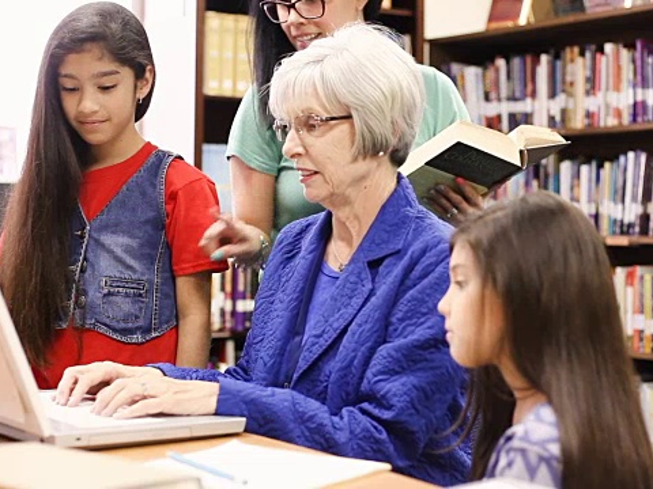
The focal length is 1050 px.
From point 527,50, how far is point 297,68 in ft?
9.47

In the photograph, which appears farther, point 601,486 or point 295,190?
point 295,190

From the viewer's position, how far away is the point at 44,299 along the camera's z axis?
1.93m

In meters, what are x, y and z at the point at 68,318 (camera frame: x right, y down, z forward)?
(-0.48, 0.14, 1.95)

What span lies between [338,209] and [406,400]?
0.40 m

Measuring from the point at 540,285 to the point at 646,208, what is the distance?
2769 mm

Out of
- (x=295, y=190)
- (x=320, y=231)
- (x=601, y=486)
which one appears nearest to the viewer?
(x=601, y=486)

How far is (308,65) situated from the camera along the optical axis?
5.57 ft

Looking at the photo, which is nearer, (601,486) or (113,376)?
(601,486)

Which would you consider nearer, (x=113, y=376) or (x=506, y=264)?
(x=506, y=264)

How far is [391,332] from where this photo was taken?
5.08 ft

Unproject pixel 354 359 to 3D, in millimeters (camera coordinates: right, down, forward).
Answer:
(41, 171, 1557)

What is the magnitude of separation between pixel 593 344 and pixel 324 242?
27.6 inches

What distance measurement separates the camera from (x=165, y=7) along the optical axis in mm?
4047

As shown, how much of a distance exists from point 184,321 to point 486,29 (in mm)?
2641

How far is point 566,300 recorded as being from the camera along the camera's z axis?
1.19 m

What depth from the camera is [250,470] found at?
1.21 meters

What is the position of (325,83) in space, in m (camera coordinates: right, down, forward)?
(0.00, -0.26, 1.67)

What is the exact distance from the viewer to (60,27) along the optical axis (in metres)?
1.98

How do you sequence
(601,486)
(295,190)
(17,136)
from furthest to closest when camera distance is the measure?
1. (17,136)
2. (295,190)
3. (601,486)

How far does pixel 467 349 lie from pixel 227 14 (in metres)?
2.70

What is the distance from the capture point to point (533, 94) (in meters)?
4.22

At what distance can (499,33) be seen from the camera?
13.7 feet
